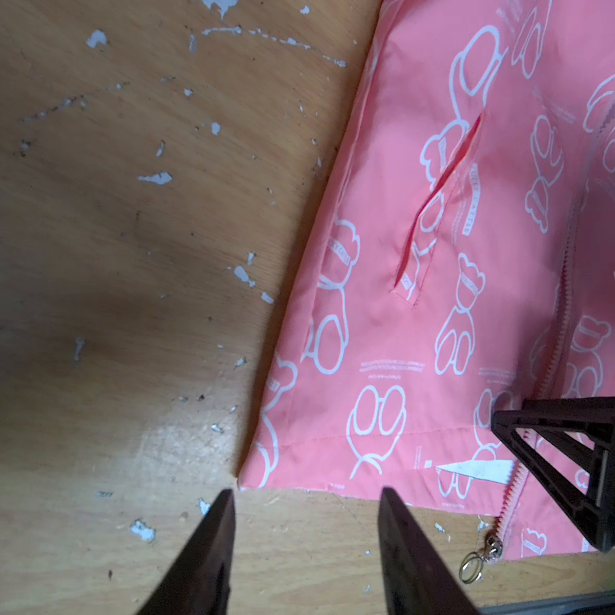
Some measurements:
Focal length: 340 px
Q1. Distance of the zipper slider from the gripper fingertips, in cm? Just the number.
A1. 23.9

